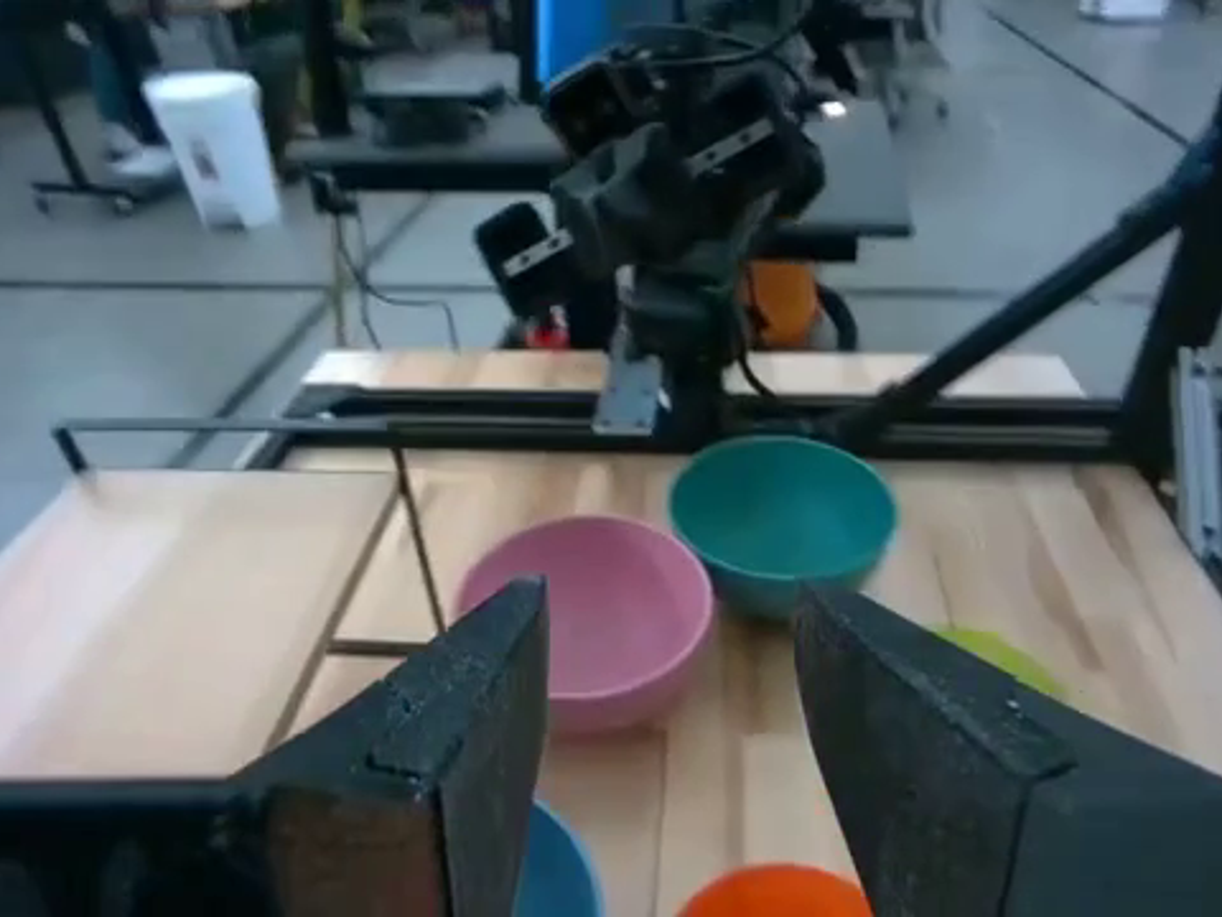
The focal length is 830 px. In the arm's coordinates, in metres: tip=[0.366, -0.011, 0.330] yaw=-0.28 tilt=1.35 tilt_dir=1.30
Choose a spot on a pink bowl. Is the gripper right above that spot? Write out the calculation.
Pink bowl: at (579, 615)
Spot straight below the gripper: below the image
Gap right in the image ≈ -0.036 m
Gap up in the image ≈ 0.321 m
Image right, in the arm's axes = (cos(yaw), sin(yaw)) = (cos(-0.28), sin(-0.28)) = (0.961, -0.276)
Image up, in the arm's axes = (-sin(yaw), cos(yaw)) = (0.276, 0.961)
Move = gap right × image right + gap up × image up = -0.036 × (0.961, -0.276) + 0.321 × (0.276, 0.961) = (0.054, 0.318) m
Target = tip + move = (0.366, -0.011) + (0.054, 0.318) = (0.420, 0.307) m
Distance to move = √(0.054² + 0.318²) = 0.323 m
Lined up (within 0.02 m)? 0.323 ≥ 0.02, so no
